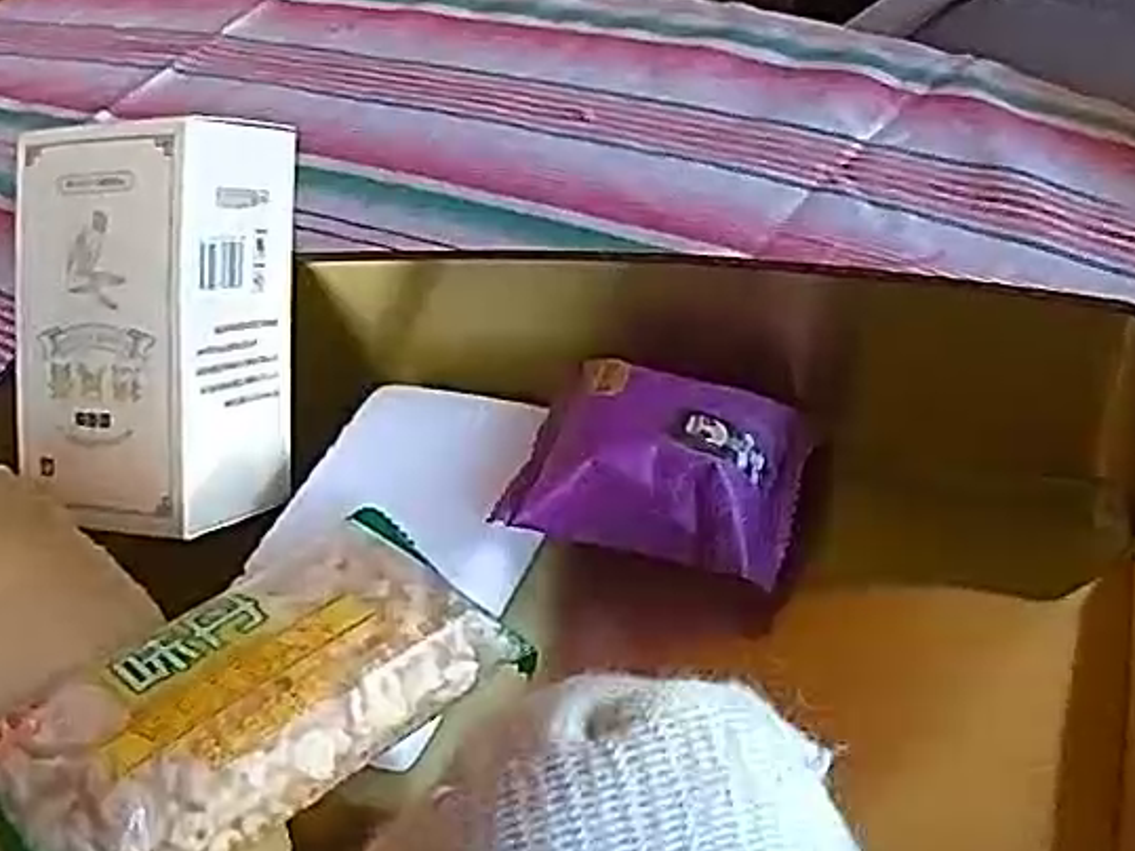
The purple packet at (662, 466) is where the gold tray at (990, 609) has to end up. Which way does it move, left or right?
left
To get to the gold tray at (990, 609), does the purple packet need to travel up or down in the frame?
down
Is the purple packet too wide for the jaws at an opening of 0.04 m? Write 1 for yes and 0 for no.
1
